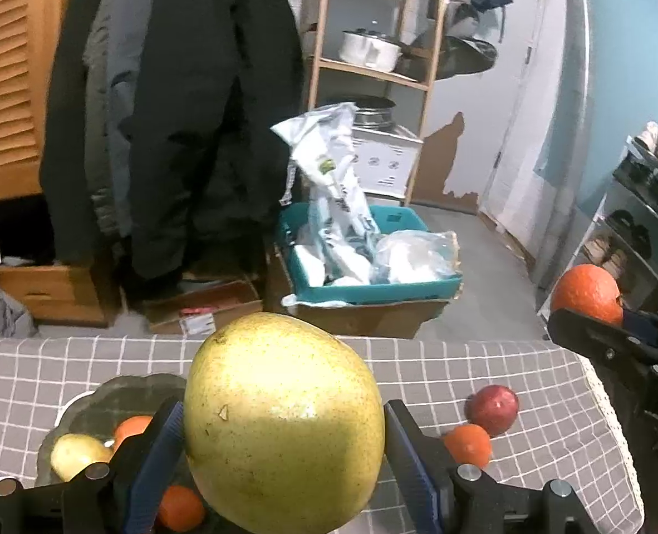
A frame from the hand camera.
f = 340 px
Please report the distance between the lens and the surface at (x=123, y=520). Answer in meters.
0.048
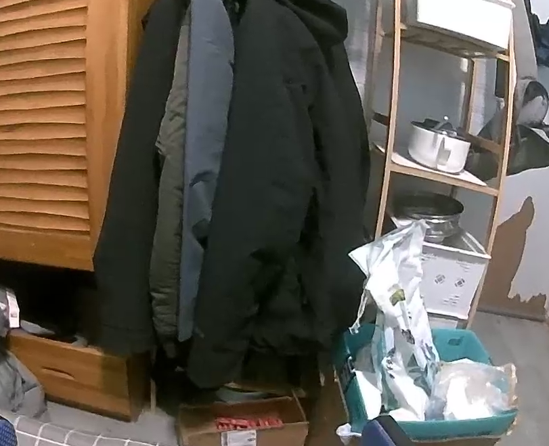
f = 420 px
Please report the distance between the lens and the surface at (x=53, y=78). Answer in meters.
0.649
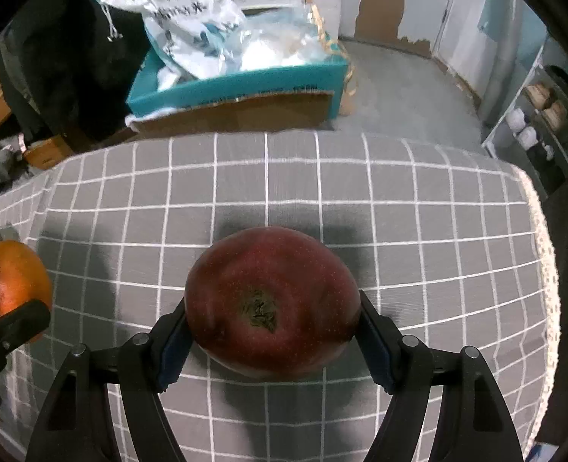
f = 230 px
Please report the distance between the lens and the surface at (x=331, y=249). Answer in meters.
0.164
